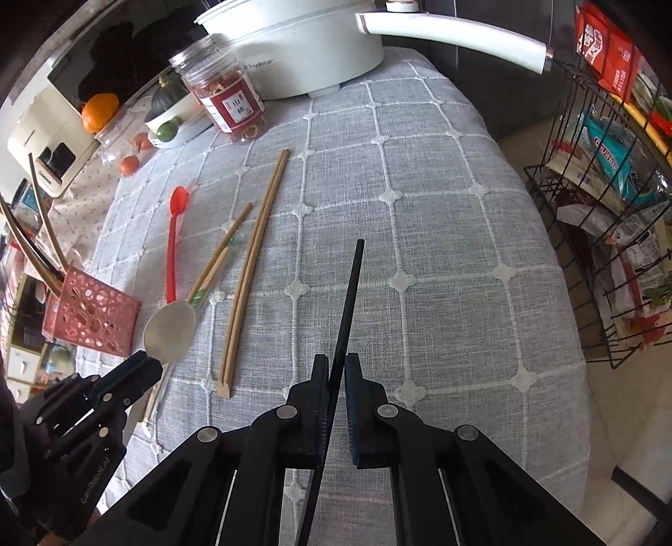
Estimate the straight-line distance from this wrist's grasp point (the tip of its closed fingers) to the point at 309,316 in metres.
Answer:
0.05

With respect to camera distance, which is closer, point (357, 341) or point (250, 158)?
point (357, 341)

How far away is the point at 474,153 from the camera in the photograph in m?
0.17

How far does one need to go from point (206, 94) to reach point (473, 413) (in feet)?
1.16

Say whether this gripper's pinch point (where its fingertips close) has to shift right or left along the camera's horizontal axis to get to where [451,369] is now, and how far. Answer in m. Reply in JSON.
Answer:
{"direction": "right", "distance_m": 0.064}

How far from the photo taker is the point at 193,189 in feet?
0.82

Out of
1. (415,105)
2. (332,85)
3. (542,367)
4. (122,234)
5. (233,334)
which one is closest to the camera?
(542,367)

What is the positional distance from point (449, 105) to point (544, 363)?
26.0cm

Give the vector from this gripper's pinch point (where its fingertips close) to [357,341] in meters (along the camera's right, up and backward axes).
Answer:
(0.011, 0.009, -0.027)

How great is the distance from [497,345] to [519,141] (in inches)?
28.24

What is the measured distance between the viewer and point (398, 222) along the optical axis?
6.87 inches

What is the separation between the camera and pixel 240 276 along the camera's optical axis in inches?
7.40

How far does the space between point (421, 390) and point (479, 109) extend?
22.76 inches

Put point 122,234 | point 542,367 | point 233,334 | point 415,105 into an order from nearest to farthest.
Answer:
1. point 542,367
2. point 233,334
3. point 415,105
4. point 122,234

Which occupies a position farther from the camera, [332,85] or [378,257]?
[332,85]

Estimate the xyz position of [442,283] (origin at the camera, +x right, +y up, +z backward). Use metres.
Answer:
(0.065, 0.008, -0.153)

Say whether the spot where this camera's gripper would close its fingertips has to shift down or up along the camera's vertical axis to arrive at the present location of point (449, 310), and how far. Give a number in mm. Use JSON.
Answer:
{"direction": "up", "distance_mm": 28}

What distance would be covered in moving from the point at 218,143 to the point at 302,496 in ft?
1.26

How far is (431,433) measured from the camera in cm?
6.7

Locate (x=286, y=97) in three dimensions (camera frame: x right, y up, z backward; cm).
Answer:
(-6.5, 25.1, -25.2)

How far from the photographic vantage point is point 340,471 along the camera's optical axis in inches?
5.12

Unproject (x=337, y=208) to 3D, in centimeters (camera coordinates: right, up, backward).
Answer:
(0.0, 6.7, -19.1)

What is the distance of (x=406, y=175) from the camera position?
0.607 ft

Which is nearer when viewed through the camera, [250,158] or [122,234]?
[250,158]

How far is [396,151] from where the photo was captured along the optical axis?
195 mm

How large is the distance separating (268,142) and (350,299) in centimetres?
21.1

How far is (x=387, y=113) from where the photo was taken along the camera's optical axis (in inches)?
8.46
